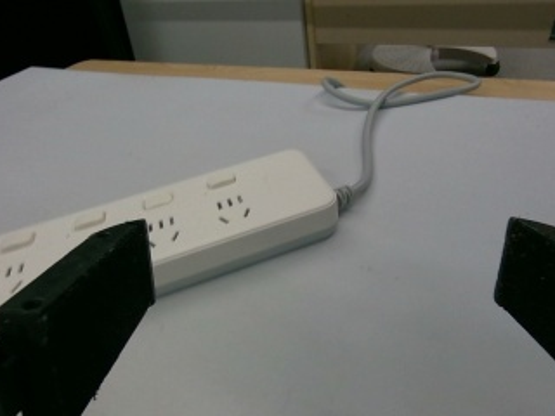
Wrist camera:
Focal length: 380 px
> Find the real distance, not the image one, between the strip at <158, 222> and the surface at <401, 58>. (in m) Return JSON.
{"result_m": 1.759}
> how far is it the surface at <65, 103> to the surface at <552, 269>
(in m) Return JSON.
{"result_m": 0.535}
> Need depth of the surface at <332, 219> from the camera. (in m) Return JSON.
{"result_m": 0.221}
